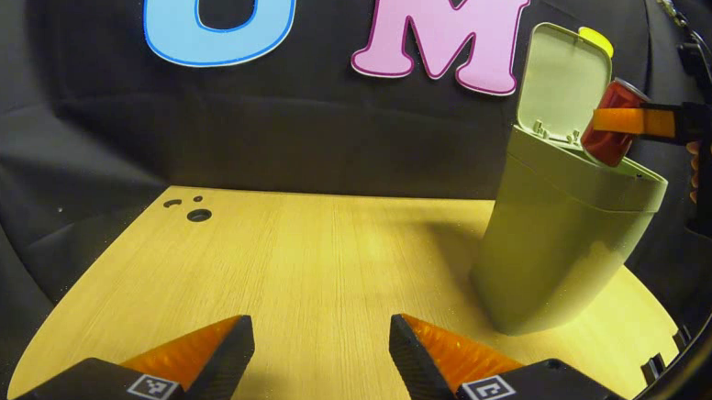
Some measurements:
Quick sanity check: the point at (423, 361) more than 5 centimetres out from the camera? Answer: yes
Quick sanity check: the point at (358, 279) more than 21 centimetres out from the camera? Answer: yes
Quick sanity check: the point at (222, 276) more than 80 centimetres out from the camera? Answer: no
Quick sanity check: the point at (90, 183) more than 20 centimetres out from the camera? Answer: yes
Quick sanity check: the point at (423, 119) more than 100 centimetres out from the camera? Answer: no
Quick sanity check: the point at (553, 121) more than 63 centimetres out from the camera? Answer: no
